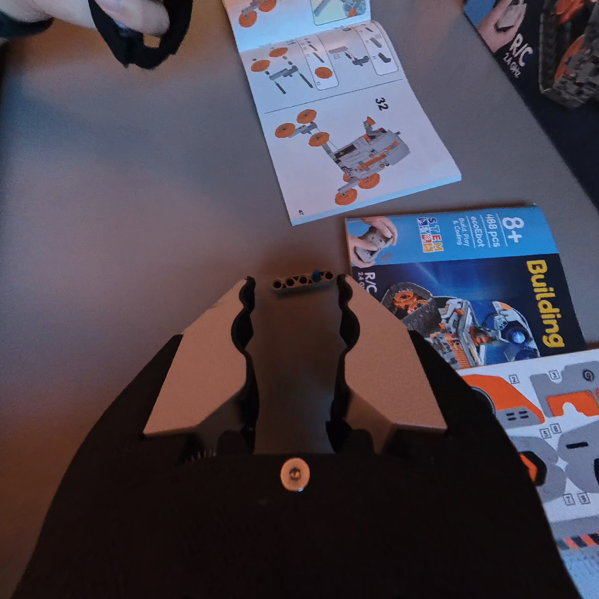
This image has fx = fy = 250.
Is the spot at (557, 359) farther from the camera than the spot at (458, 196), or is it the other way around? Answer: spot at (458, 196)
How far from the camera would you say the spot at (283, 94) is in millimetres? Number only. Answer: 203
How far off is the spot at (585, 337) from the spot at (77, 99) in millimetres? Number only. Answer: 411
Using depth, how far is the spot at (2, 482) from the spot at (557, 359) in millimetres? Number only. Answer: 308
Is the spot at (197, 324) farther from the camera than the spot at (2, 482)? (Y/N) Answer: N
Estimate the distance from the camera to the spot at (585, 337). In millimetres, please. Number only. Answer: 142
